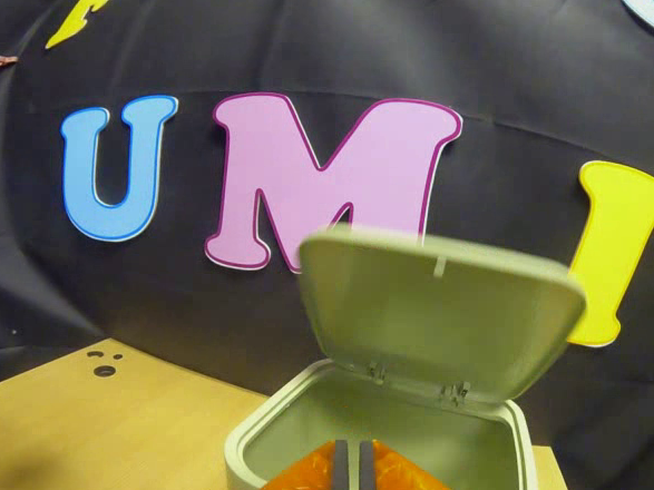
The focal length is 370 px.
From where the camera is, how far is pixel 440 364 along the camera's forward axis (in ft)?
0.774

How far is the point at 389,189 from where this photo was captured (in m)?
0.441

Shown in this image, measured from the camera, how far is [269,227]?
1.669 ft

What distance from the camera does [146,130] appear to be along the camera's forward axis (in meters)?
0.524

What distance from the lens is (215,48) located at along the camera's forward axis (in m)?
0.476

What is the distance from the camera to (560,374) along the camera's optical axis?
1.381ft

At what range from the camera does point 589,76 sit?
0.325 metres

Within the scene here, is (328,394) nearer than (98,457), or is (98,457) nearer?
(328,394)

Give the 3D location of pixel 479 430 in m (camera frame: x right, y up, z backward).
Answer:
(0.134, -0.182, -0.254)

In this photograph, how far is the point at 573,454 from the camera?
43.9 centimetres

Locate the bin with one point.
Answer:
[386,431]

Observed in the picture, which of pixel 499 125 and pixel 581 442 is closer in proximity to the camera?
pixel 499 125

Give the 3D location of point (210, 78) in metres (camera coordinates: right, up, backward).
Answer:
(-0.187, 0.304, -0.487)

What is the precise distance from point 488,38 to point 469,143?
0.186 meters

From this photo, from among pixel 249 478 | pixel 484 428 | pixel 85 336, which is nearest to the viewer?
pixel 249 478

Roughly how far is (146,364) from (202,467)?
15.04 inches

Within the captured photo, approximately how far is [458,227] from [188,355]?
0.589m

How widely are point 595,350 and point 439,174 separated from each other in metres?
0.370
